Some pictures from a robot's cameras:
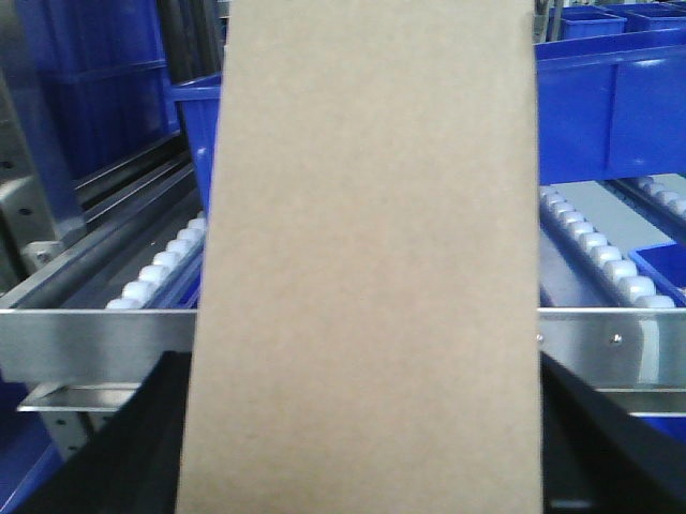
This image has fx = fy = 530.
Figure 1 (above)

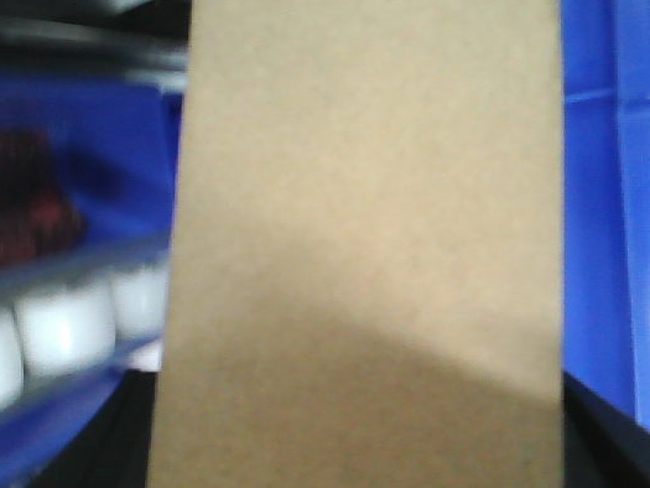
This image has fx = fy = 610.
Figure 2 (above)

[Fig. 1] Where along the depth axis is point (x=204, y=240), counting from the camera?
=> roughly 66.2 centimetres
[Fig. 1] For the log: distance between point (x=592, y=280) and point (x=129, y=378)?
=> roughly 46.4 centimetres
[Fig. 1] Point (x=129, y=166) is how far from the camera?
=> roughly 87.2 centimetres
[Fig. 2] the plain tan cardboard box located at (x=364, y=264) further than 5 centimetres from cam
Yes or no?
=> yes
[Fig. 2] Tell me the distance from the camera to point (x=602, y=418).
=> roughly 9.0 centimetres
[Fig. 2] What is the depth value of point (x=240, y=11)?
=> roughly 8.8 centimetres
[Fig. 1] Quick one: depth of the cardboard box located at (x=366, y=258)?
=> roughly 8.1 centimetres
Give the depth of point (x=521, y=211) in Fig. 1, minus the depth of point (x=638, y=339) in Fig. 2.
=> -10.6 centimetres
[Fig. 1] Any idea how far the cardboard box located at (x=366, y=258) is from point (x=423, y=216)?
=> roughly 1.1 centimetres
